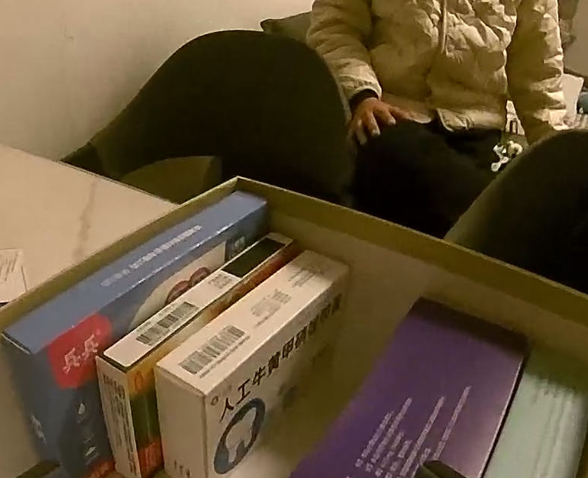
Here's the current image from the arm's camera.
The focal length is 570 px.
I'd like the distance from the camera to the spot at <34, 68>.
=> 89.1 centimeters from the camera.
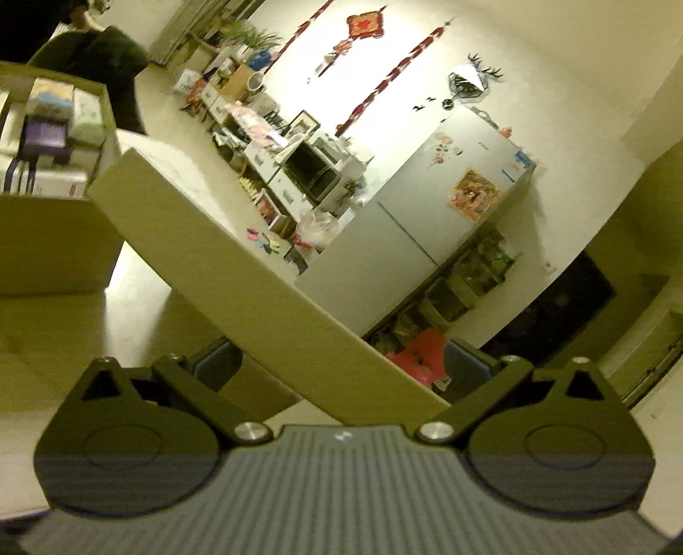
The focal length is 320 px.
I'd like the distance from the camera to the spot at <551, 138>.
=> 169.3 centimeters from the camera.
